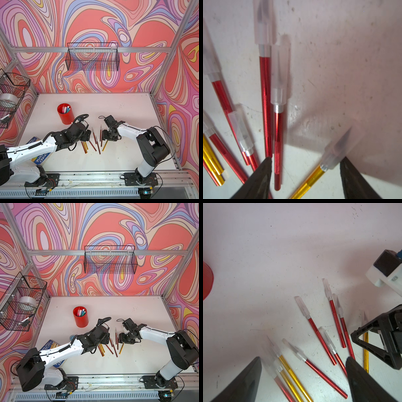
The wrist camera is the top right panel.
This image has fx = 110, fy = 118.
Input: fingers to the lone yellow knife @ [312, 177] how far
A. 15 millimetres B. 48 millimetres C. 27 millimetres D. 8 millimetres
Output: C.
